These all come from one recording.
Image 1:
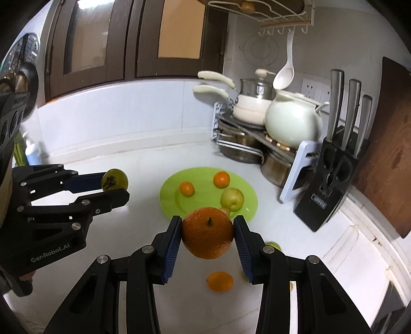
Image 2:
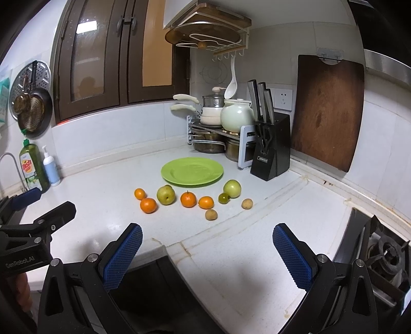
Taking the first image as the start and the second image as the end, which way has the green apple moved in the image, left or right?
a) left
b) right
a

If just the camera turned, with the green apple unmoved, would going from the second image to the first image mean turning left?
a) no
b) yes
b

